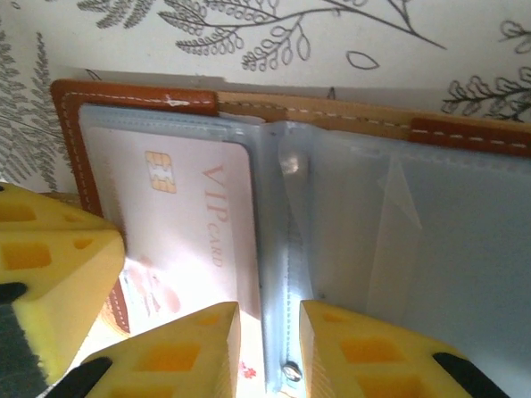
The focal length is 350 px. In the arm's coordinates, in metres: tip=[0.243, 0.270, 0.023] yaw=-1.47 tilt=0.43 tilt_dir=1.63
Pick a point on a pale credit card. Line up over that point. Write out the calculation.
Pale credit card: at (177, 193)
Where the gripper would land: (273, 311)
Error right in the image ≈ -0.027 m
Error up in the image ≈ 0.032 m
Image right, in the arm's axes = (cos(yaw), sin(yaw)) = (cos(-1.47), sin(-1.47)) = (0.101, -0.995)
Image up, in the arm's axes = (-sin(yaw), cos(yaw)) = (0.995, 0.101)
Move = error right * image right + error up * image up = -0.027 * (0.101, -0.995) + 0.032 * (0.995, 0.101) = (0.029, 0.030) m
New position = tip + move = (0.243, 0.270) + (0.029, 0.030) = (0.272, 0.300) m
Distance to move = sqrt(0.029^2 + 0.030^2) = 0.042 m
Lined up to begin with (within 0.02 m)? 0.042 >= 0.02, so no
